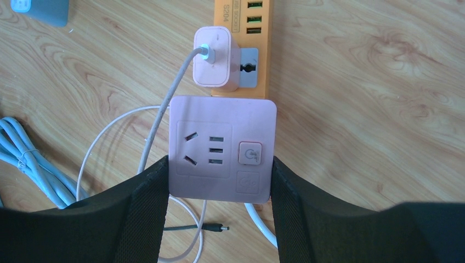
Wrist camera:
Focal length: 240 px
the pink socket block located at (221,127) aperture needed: 5.6 cm
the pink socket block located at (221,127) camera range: 12.6 cm
